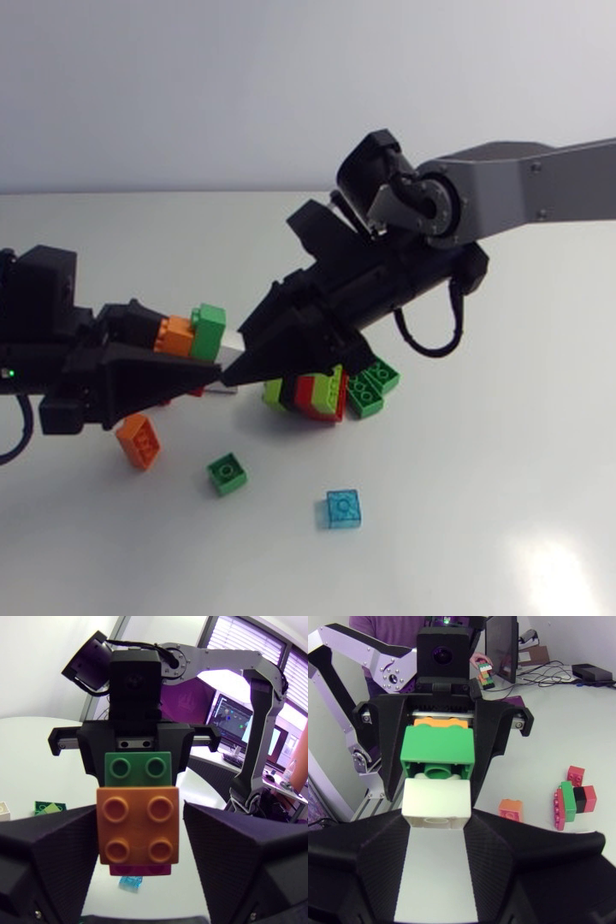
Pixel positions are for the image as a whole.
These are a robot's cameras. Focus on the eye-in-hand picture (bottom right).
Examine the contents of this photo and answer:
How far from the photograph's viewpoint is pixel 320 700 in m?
1.044

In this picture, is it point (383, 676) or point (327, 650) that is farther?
point (327, 650)

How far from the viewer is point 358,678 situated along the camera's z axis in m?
1.419

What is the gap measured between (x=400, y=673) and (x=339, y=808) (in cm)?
150.3

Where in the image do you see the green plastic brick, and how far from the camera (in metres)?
(435,752), 0.094 metres

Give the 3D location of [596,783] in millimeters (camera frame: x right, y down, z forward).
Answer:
(259, 30, 310)

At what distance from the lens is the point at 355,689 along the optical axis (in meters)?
1.402

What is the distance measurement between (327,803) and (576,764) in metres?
1.683

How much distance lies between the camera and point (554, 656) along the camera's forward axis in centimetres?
154.4

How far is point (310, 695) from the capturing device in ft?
3.160

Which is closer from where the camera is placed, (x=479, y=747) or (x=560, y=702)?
(x=479, y=747)

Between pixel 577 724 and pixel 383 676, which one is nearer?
pixel 383 676

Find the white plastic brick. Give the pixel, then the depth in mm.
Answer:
[435,801], 96 mm

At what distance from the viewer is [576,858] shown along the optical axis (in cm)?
4.3

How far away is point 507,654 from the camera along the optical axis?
749mm

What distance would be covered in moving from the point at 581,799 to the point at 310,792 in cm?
162.2

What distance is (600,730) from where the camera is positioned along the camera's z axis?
0.424m

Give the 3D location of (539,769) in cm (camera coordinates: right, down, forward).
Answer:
(16.6, 0.0, 39.3)

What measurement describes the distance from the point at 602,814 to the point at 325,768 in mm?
1465
